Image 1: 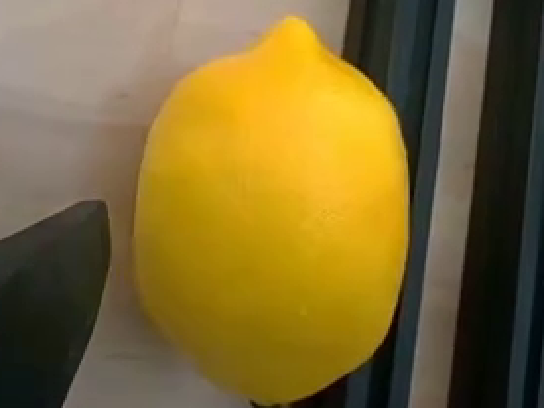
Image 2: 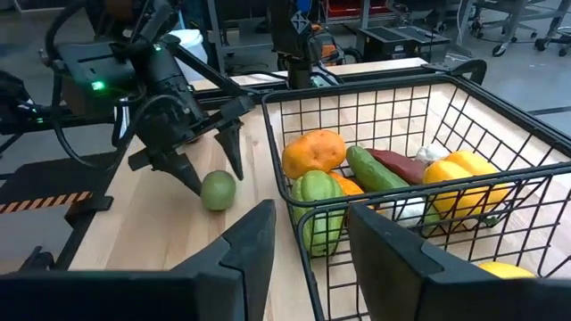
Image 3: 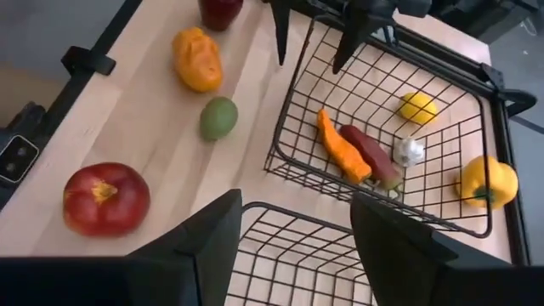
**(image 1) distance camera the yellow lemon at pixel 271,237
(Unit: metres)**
0.108 m.

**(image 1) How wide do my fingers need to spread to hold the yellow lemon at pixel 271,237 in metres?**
0.061 m.

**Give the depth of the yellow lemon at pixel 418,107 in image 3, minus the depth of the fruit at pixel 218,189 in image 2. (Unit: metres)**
0.096 m.

